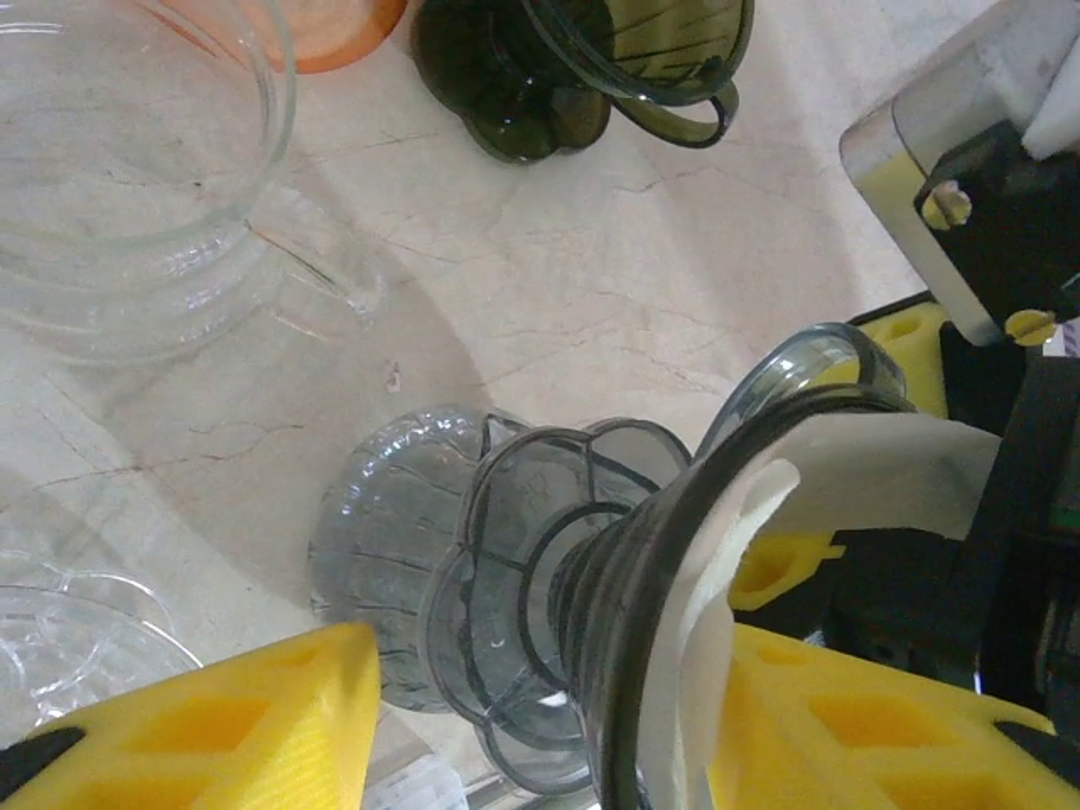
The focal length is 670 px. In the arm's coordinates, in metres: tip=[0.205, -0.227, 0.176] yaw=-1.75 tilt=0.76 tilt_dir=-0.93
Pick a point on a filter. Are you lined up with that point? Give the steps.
Filter: pixel (844, 481)
Going straight down, the gripper lands at: (278, 542)
Gap right in the image ≈ 0.048 m
Gap up in the image ≈ 0.024 m
Image right, in the arm's axes = (cos(yaw), sin(yaw)) = (cos(-1.75), sin(-1.75)) = (-0.178, -0.984)
Image up, in the arm's axes = (-sin(yaw), cos(yaw)) = (0.984, -0.178)
Move = gap right · image right + gap up · image up = 0.048 · (-0.178, -0.984) + 0.024 · (0.984, -0.178) = (0.015, -0.052) m
Goal = tip + move = (0.205, -0.227) + (0.015, -0.052) = (0.220, -0.279) m
Distance to move = √(0.015² + (-0.052)²) = 0.054 m
Lined up (within 0.02 m)? 0.054 ≥ 0.02, so no
